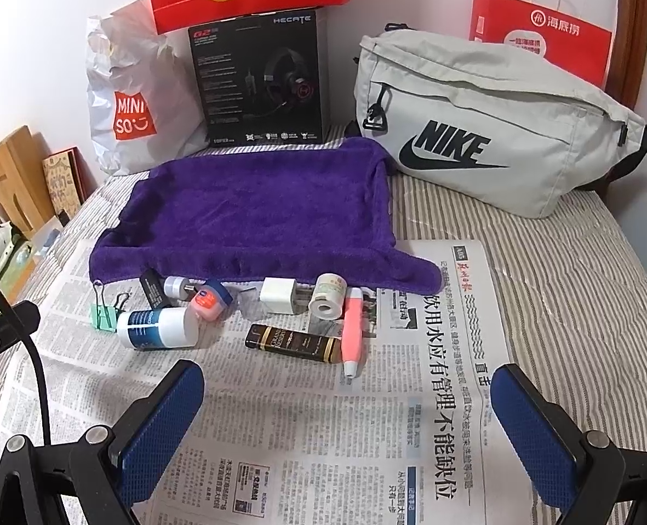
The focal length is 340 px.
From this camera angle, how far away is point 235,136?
55.9 centimetres

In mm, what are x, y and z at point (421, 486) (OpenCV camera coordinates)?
(65, 156, 189)

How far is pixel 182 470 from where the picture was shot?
0.20 metres

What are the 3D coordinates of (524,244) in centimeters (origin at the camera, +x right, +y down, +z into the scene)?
(23.8, -2.2, 35.0)

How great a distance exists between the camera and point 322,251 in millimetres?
309

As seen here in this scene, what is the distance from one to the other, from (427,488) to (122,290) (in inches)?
14.51

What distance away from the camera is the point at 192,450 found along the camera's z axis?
0.22 meters

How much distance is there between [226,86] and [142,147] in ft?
0.58

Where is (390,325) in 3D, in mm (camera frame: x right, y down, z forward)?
(59, 56, 291)

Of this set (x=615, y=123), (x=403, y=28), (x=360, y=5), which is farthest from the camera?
(x=360, y=5)

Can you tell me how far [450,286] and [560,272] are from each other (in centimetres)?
14.5

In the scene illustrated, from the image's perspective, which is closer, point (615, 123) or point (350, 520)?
point (350, 520)

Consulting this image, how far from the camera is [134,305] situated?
0.33 metres

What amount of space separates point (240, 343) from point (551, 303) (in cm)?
31.0

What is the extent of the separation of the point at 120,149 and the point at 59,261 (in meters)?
0.23

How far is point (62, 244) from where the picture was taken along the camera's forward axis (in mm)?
431

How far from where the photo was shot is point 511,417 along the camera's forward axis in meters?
0.08

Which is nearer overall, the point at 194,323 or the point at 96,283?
the point at 194,323

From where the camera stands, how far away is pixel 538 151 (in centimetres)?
31.9

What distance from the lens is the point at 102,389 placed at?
0.25 metres

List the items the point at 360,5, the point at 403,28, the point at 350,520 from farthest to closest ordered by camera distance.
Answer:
the point at 360,5
the point at 403,28
the point at 350,520

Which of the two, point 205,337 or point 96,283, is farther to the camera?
point 96,283

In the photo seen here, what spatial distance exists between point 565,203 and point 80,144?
1098 millimetres
